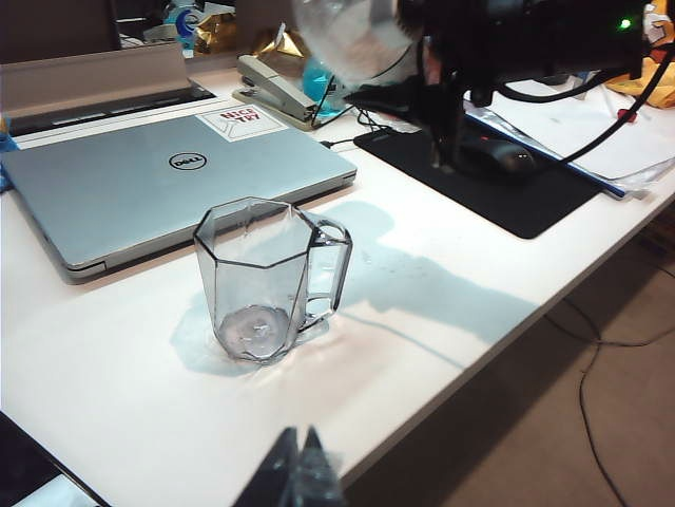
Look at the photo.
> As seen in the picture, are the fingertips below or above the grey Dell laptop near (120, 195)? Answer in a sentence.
In the picture, the fingertips are below the grey Dell laptop near (120, 195).
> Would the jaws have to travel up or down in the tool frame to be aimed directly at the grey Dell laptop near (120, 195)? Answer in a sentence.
It's down in the gripper's frame.
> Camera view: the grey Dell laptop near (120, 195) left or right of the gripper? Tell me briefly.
Hmm, left.
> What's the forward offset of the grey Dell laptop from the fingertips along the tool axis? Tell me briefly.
Still 0.374 meters.
